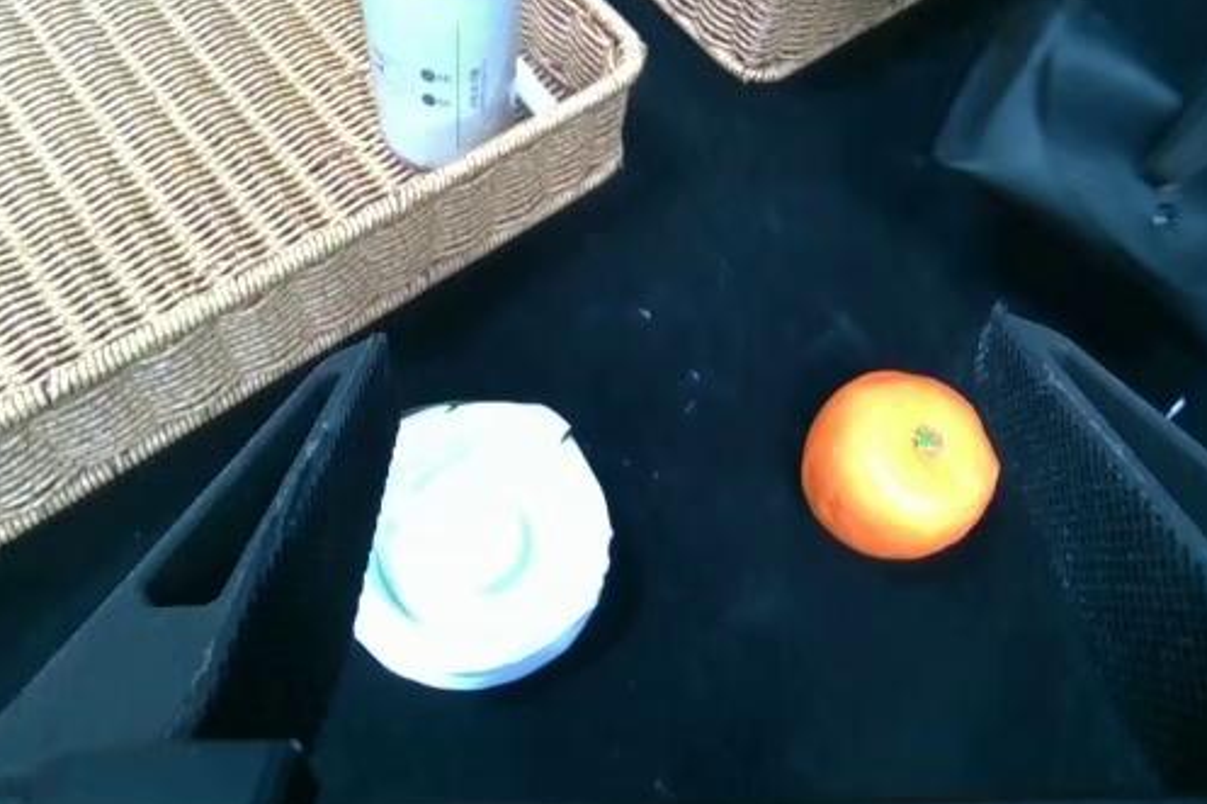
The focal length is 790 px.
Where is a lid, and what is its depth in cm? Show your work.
Pixel: (484, 545)
Endpoints: (460, 688), (525, 404)
Span in the image = sqrt((525 - 460)**2 + (688 - 404)**2) = 291 px
Actual span ~ 10.3 cm
Distance = focal length * actual span / span in the image = 790 * 10.3 / 291 = 28.0 cm
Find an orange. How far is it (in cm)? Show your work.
Pixel: (902, 462)
Endpoints: (812, 423), (984, 509)
Span in the image = sqrt((984 - 812)**2 + (509 - 423)**2) = 192 px
Actual span ~ 7.1 cm
Distance = focal length * actual span / span in the image = 790 * 7.1 / 192 = 29.2 cm
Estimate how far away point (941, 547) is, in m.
0.30
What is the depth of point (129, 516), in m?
0.30
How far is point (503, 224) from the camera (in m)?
0.36
